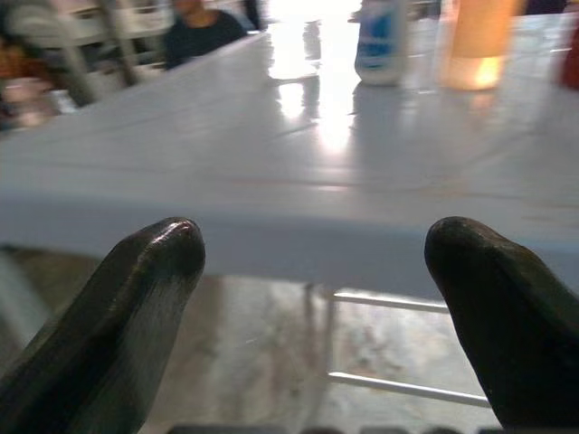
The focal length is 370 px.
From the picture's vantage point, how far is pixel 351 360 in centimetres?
90.8

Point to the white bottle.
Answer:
[384,42]

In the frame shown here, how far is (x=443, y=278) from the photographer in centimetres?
9.7

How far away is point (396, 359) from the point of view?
2.974 feet

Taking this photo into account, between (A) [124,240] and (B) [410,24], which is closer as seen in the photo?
(A) [124,240]

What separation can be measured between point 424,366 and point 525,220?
0.84m

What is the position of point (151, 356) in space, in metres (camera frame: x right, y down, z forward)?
(-0.028, 0.028, 0.073)

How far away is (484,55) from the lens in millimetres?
306

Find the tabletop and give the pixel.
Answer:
(271, 154)

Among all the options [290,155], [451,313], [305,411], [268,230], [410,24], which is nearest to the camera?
[451,313]

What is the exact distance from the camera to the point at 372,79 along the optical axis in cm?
34.2

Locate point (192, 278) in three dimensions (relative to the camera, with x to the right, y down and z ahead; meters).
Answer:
(-0.027, 0.017, 0.101)

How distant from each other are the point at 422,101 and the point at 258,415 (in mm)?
764

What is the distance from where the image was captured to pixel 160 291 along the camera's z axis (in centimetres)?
7.5

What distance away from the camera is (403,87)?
0.33 m

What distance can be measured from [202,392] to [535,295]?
0.92 metres

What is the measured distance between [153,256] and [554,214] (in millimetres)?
163

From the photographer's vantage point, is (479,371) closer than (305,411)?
Yes

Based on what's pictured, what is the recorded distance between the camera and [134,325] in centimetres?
6.3
